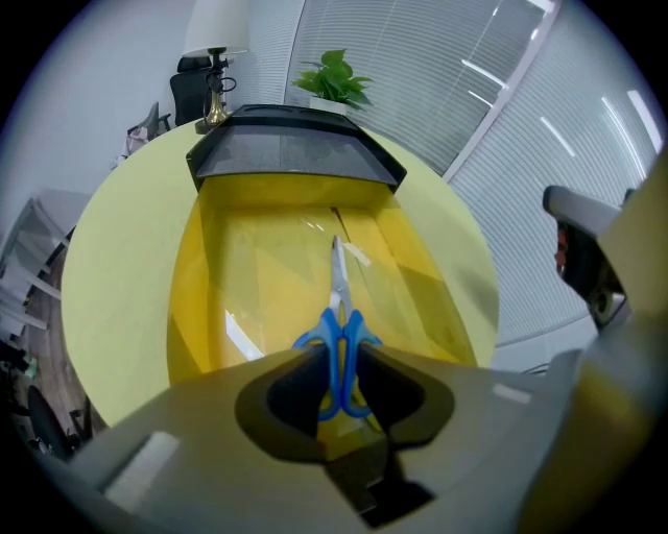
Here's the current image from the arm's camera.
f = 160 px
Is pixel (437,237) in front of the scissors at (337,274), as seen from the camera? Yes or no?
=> no
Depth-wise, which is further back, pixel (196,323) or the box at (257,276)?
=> the box at (257,276)
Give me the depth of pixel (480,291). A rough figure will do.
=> about 21 cm
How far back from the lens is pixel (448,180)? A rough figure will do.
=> about 53 cm
